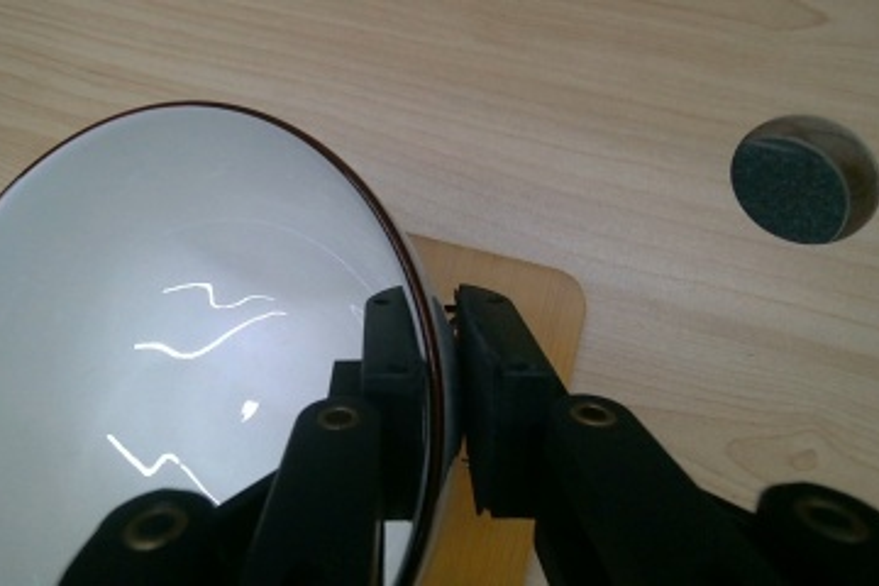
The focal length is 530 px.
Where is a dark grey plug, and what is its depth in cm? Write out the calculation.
Location: (804, 179)
Edge pixels: (756, 130), (856, 230)
Size in the image = √((856 − 756)² + (230 − 130)²) = 141 px
Real size ≈ 5.1 cm
Distance = focal length × real size ÷ size in the image = 530 × 5.1 ÷ 141 = 19.2 cm
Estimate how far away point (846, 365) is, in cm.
18.2
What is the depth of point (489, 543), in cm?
17.7
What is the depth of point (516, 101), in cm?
21.5
